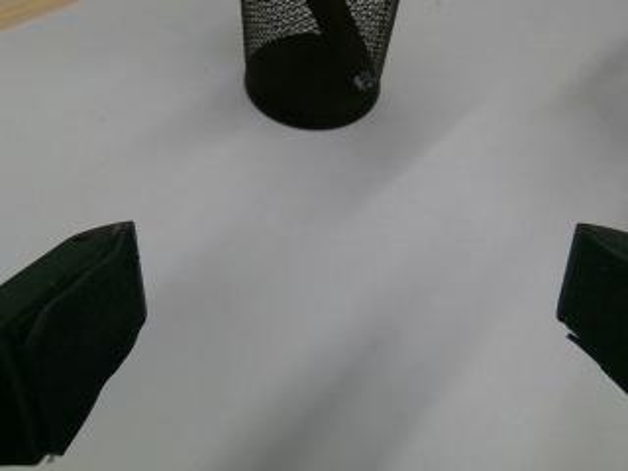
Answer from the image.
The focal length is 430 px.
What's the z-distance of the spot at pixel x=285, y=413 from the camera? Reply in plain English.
The range from the camera to the spot at pixel x=285, y=413 is 6.4 inches.
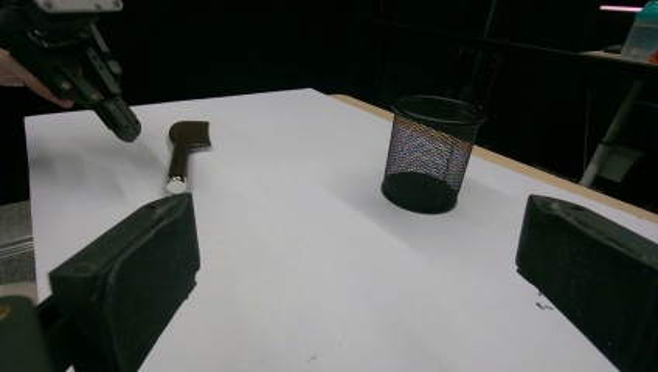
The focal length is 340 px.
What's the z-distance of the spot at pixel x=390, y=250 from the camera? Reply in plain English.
The range from the camera to the spot at pixel x=390, y=250 is 11.4 inches.
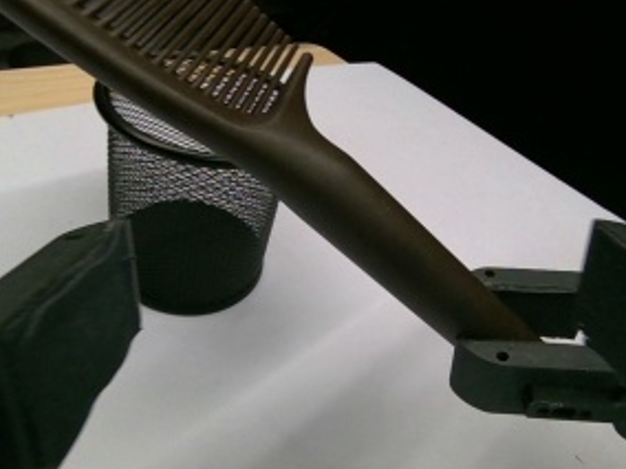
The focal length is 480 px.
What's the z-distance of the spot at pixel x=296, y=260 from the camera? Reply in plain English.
The range from the camera to the spot at pixel x=296, y=260 is 11.4 inches.
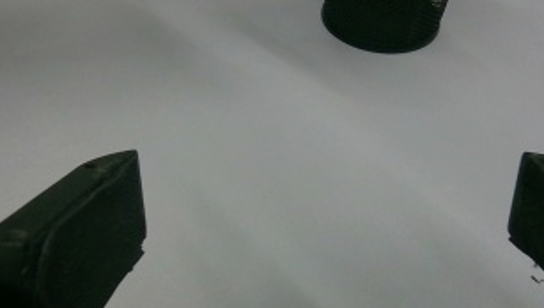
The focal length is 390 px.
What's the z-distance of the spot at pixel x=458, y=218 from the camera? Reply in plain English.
The range from the camera to the spot at pixel x=458, y=218 is 6.7 inches.
